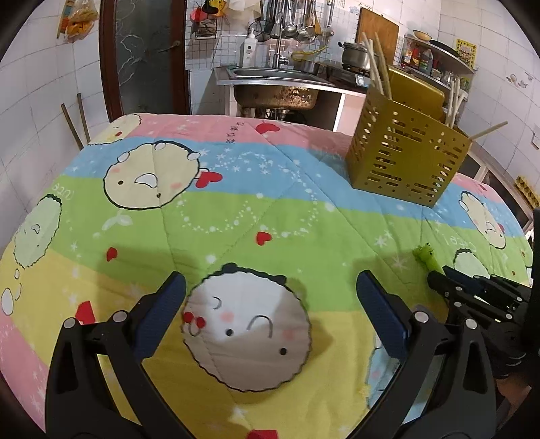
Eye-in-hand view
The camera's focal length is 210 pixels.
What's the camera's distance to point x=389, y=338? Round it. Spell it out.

Seven centimetres

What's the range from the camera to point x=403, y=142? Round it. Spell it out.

Twenty centimetres

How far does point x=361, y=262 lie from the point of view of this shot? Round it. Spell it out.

Eighteen centimetres

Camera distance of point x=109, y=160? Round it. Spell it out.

Twenty-four centimetres

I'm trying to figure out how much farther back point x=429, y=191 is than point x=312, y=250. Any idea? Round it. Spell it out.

Six centimetres

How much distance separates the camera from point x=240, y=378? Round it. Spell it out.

Eleven centimetres

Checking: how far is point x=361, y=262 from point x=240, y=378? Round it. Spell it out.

Fourteen centimetres

